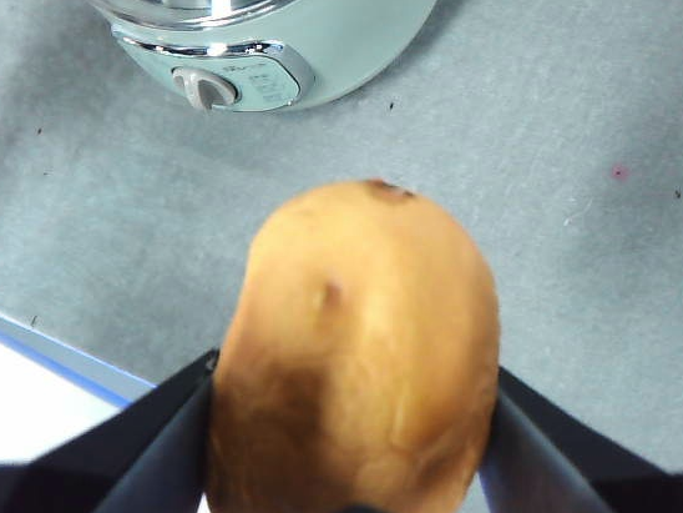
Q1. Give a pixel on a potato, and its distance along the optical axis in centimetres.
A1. [355, 368], 8.6 centimetres

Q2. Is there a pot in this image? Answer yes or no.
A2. yes

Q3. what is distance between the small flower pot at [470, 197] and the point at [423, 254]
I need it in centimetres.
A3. no small flower pot visible

